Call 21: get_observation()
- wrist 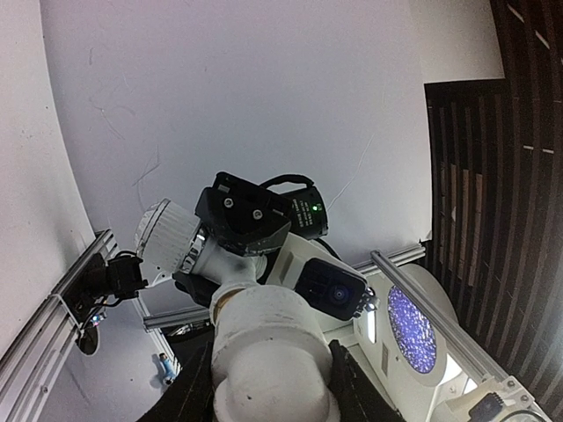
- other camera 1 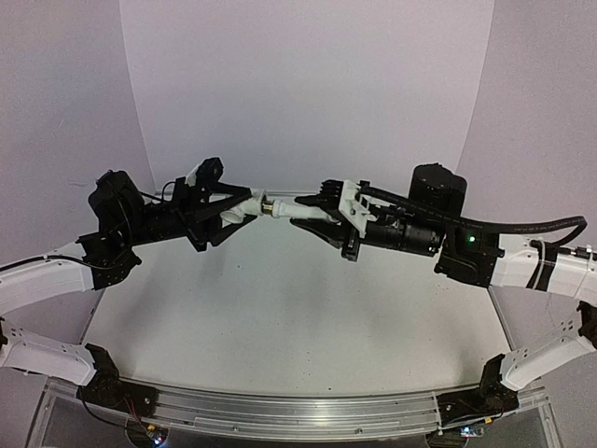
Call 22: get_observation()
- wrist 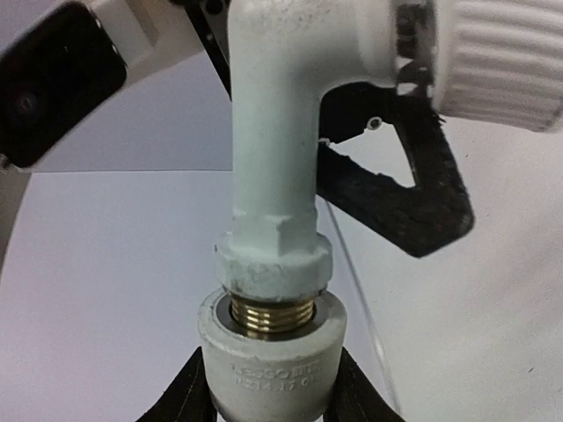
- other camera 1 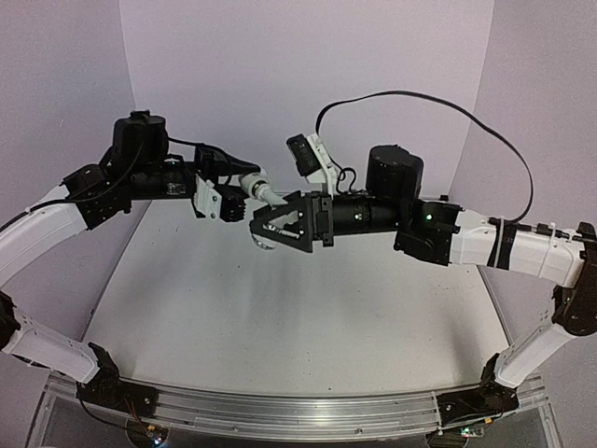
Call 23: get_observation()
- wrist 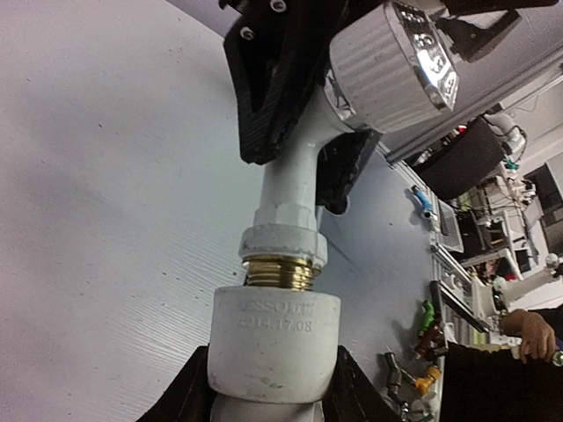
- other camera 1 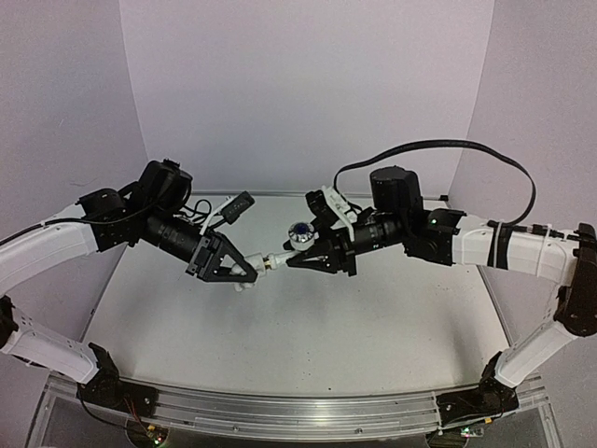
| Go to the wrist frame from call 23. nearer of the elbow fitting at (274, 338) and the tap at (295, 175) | the elbow fitting |
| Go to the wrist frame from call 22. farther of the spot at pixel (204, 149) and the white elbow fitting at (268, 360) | the spot at pixel (204, 149) |
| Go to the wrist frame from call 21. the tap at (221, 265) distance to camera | 6.2 inches |
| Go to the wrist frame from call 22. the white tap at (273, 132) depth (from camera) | 2.1 inches |
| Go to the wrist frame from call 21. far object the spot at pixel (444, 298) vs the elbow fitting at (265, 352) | the spot at pixel (444, 298) |
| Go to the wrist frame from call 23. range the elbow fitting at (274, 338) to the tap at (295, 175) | 2.0 inches |
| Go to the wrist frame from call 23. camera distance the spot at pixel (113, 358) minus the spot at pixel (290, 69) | 6.9 inches |
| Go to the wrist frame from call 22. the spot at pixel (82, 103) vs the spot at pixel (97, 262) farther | the spot at pixel (97, 262) |
